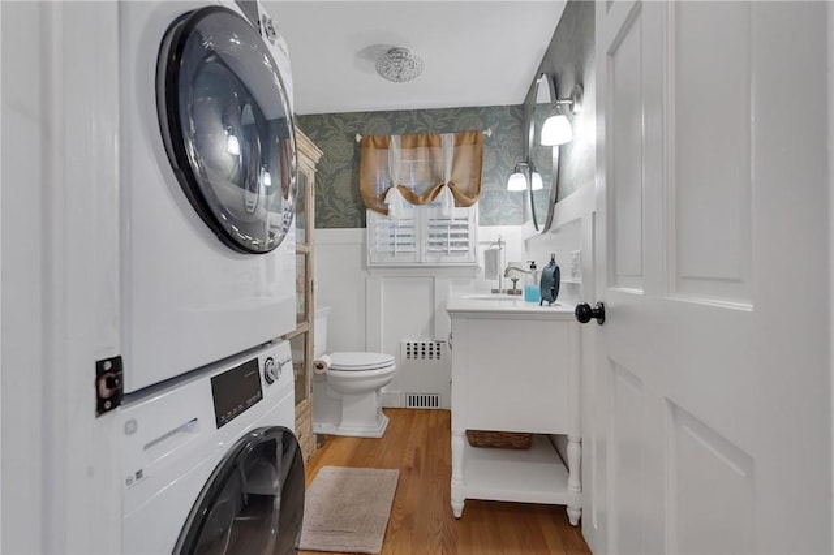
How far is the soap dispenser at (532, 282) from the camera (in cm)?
183.5
